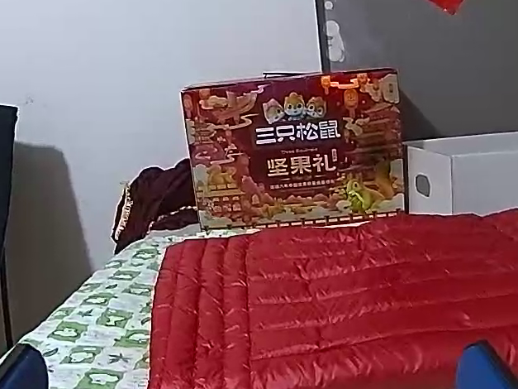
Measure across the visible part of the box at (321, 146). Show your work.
Real span: about 37.8 cm
Edge pixels: (190, 155), (401, 141)
Apparent span = sqrt((401 - 190)^2 + (155 - 141)^2) = 211 px
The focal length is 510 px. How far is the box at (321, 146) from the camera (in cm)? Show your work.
Depth = focal length * real span / apparent span = 510 * 37.8 / 211 = 91.4 cm
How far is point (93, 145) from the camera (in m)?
1.142
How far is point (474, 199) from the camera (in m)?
0.721
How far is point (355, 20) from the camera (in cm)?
100.8
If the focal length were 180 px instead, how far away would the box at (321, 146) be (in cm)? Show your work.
Depth = focal length * real span / apparent span = 180 * 37.8 / 211 = 32.2 cm
